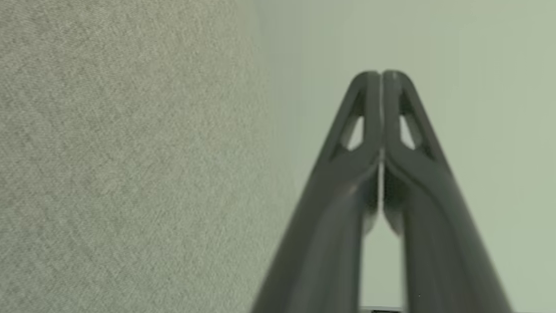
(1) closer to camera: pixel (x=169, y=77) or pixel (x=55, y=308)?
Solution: pixel (x=55, y=308)
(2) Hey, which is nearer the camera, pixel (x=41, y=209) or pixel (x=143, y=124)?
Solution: pixel (x=41, y=209)
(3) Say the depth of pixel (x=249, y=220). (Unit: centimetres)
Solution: 40.8 centimetres
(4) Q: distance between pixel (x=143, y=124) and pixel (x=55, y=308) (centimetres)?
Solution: 8.7 centimetres
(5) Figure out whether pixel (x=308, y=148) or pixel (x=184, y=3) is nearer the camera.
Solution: pixel (x=184, y=3)
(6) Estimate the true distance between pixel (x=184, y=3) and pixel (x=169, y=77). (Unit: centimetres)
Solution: 4.8 centimetres
